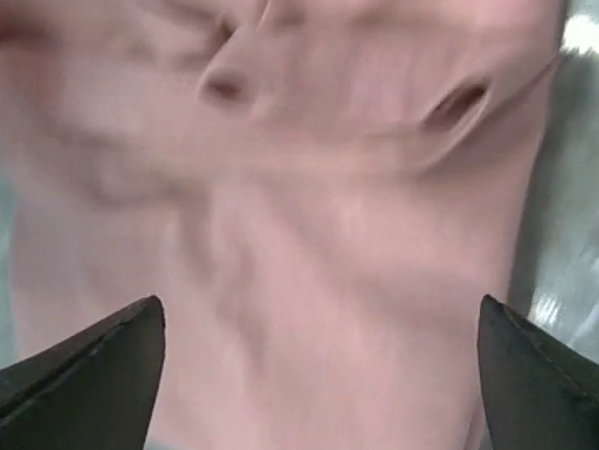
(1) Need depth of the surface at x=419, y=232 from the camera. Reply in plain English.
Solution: Measured from the camera, the surface at x=419, y=232 is 204 mm away.
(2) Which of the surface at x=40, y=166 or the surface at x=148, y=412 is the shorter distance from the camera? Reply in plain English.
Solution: In the depth comparison of the surface at x=40, y=166 and the surface at x=148, y=412, the closer one is the surface at x=148, y=412.
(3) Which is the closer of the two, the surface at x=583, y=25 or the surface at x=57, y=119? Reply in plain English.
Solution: Comparing the surface at x=583, y=25 and the surface at x=57, y=119, the smaller distance from the camera belongs to the surface at x=583, y=25.
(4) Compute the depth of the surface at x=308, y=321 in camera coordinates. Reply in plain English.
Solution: The distance between the lens and the surface at x=308, y=321 is 225 mm.
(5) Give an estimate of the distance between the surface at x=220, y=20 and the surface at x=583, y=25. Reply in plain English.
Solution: Between the surface at x=220, y=20 and the surface at x=583, y=25, the distance is 113 mm.
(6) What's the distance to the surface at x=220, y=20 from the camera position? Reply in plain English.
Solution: The picture puts the surface at x=220, y=20 at a depth of 218 mm.
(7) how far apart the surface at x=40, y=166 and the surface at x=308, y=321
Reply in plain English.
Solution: The distance from the surface at x=40, y=166 to the surface at x=308, y=321 is 146 mm.
